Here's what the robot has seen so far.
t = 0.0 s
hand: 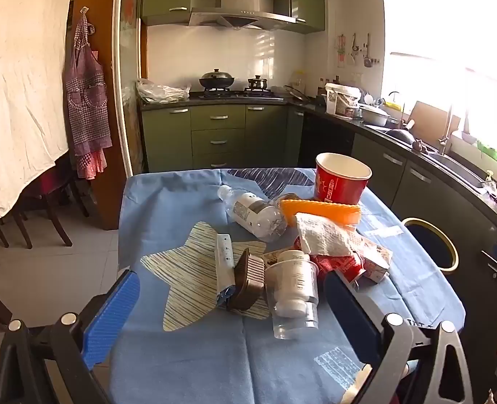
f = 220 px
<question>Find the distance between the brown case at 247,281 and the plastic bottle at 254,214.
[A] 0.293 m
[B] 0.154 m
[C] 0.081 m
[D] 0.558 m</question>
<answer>B</answer>
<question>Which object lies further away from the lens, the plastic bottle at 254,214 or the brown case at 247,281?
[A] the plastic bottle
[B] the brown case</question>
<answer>A</answer>
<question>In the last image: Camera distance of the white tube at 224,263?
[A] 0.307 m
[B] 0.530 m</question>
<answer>A</answer>
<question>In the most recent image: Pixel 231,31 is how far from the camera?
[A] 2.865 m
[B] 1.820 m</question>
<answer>B</answer>
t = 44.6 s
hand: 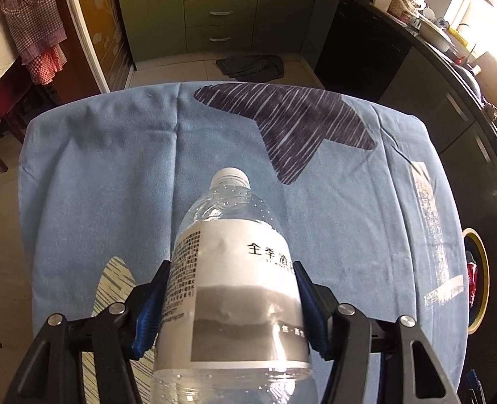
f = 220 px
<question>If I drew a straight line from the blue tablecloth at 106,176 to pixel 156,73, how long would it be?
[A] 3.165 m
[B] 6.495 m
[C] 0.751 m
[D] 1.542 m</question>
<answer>D</answer>
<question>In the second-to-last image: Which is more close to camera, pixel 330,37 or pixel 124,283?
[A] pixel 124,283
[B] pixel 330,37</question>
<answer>A</answer>
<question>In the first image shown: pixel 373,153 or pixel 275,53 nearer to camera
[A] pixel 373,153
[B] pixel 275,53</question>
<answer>A</answer>
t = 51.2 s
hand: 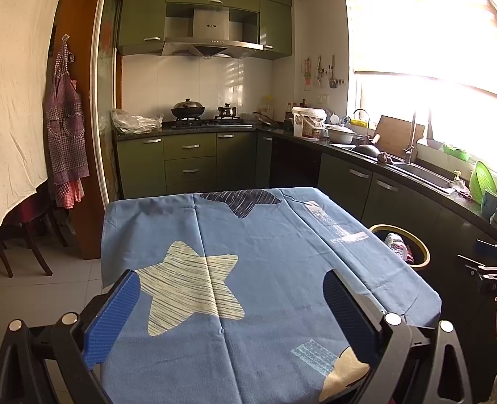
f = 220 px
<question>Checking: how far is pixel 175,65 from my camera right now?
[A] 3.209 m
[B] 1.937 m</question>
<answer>B</answer>
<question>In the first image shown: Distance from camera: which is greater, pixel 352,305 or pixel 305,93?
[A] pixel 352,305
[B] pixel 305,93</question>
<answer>B</answer>
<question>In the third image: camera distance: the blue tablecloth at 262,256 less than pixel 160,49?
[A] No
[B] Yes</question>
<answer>B</answer>
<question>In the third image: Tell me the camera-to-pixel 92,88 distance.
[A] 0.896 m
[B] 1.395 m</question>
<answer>A</answer>
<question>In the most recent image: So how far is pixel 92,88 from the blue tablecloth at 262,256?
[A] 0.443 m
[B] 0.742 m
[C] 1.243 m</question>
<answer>C</answer>
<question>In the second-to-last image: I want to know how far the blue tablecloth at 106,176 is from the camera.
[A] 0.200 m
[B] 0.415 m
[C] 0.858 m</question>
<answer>A</answer>
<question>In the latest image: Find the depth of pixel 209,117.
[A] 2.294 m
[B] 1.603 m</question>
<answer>A</answer>
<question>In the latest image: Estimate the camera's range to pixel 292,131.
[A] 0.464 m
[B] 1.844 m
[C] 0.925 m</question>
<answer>B</answer>
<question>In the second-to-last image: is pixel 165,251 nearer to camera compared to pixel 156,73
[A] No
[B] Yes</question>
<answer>B</answer>
